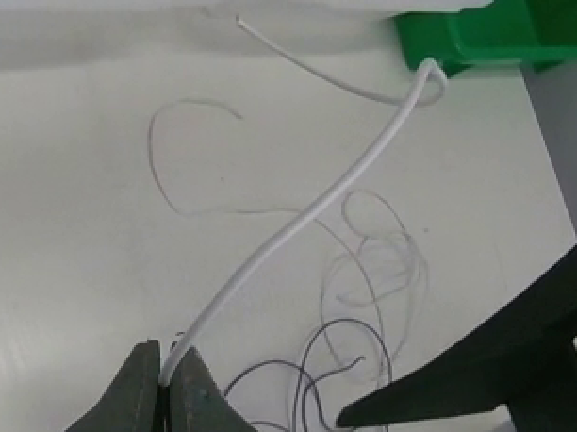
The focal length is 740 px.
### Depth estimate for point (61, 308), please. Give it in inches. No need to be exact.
Approximately 17 inches.

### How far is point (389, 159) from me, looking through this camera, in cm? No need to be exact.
Approximately 67 centimetres.

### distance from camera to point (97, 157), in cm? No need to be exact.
Approximately 49 centimetres.

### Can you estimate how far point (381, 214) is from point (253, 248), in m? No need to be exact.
Approximately 0.14 metres.

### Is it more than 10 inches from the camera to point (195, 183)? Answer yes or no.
Yes.

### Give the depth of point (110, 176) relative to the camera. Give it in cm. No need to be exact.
Approximately 49 centimetres.

